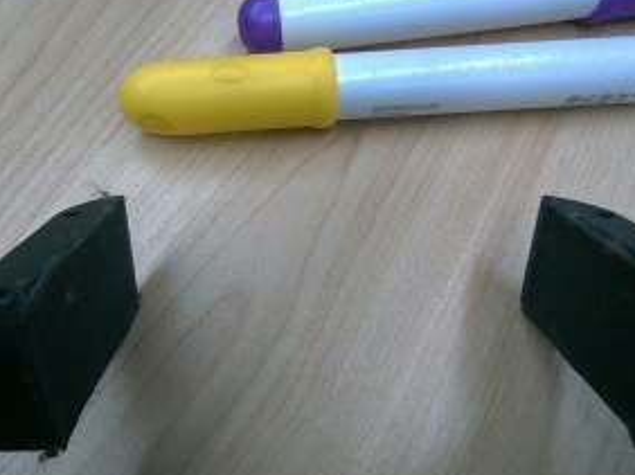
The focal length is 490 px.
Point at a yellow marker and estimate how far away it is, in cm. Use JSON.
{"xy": [188, 97], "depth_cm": 10.3}
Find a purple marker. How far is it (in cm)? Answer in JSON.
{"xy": [372, 10], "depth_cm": 11.3}
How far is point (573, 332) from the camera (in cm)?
7.5
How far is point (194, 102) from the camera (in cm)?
10.3
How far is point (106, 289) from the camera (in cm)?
7.5
